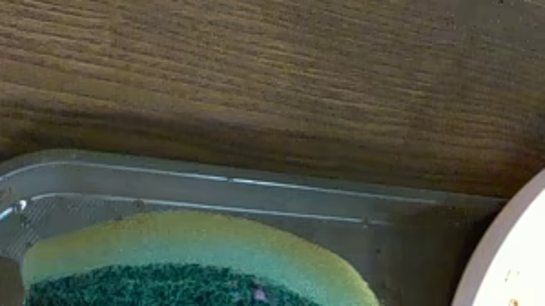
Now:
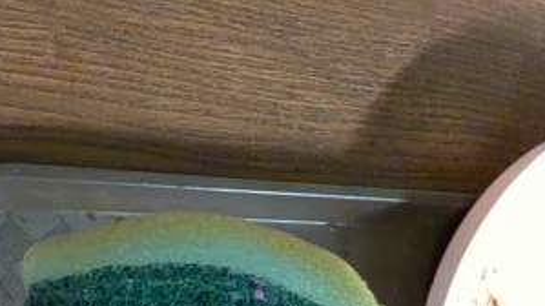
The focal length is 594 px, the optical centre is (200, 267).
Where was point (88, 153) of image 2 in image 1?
[138, 142]
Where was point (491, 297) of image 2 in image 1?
[512, 299]
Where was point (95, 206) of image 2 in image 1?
[143, 194]
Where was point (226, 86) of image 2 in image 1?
[273, 82]
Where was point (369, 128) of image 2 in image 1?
[405, 130]
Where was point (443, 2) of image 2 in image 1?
[481, 10]
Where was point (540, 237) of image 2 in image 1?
out of view
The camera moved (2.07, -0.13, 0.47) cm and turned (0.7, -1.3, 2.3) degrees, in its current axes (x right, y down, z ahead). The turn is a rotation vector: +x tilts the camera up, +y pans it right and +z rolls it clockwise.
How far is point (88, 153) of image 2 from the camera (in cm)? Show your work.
Same point in image 1: (138, 142)
Lens distortion: small
Corrected for the turn = (138, 142) rotated by (-0.7, 1.3, -2.3) degrees = (147, 152)
Parallax in x = 147 - 88 = 59 px
Pixels from centre = 147 - 200 = -53 px
Depth = (focal length * move right - pixels from centre * move ahead) / parallax = (594 * 2.07 - (-53) * 0.47) / 59 = (1229.58 - (-24.91)) / 59 = 1254.49 / 59 = 21.3 cm
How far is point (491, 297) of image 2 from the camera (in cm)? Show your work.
Same point in image 1: (512, 299)
Lens distortion: small
Corrected for the turn = (512, 299) rotated by (-0.7, 1.3, -2.3) degrees = (531, 294)
Parallax in x = 531 - 491 = 40 px
Pixels from centre = 531 - 200 = 331 px
Depth = (focal length * move right - pixels from centre * move ahead) / parallax = (594 * 2.07 - 331 * 0.47) / 40 = (1229.58 - 155.57) / 40 = 1074.01 / 40 = 26.9 cm
